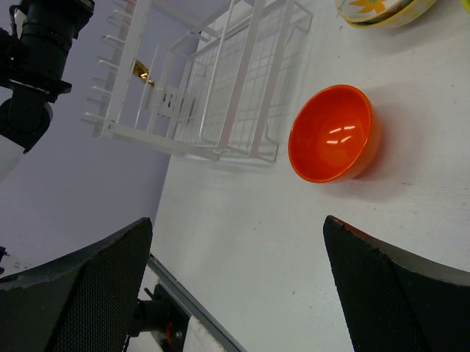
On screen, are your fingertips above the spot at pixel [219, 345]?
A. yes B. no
A.
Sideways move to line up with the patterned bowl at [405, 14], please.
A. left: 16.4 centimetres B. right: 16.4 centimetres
B.
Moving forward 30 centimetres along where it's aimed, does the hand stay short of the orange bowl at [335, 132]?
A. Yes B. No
B.
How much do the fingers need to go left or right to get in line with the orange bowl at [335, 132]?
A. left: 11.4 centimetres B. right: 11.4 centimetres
B.
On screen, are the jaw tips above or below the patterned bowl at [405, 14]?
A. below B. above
A.
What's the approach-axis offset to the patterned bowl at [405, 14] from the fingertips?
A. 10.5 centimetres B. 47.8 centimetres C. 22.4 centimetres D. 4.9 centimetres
C.
